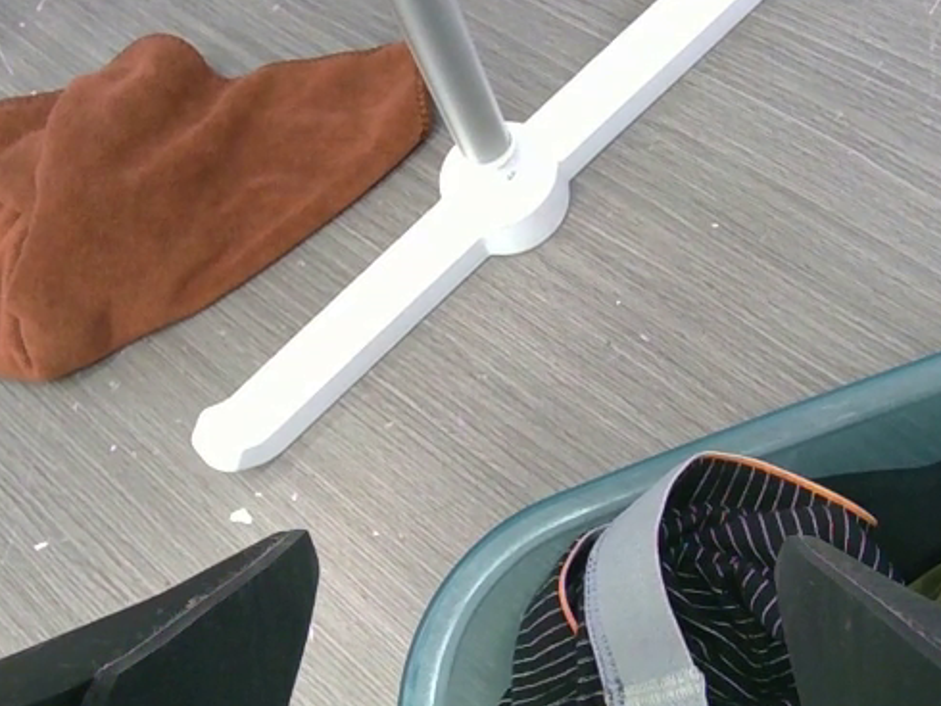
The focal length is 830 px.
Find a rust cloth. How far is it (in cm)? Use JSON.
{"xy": [156, 175], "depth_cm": 40.0}
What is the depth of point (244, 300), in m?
0.420
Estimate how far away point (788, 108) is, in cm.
39.6
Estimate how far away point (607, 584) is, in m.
0.240
